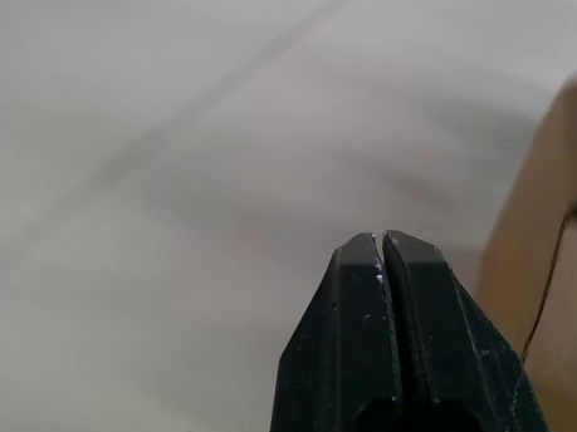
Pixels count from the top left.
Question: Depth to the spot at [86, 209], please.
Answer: roughly 0.177 m

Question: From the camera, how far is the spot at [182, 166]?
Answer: roughly 0.196 m

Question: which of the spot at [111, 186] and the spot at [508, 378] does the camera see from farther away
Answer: the spot at [111, 186]

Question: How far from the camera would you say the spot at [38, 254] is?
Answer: roughly 0.162 m

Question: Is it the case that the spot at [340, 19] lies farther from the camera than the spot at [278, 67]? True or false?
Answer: true

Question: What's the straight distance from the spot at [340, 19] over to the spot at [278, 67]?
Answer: roughly 0.073 m

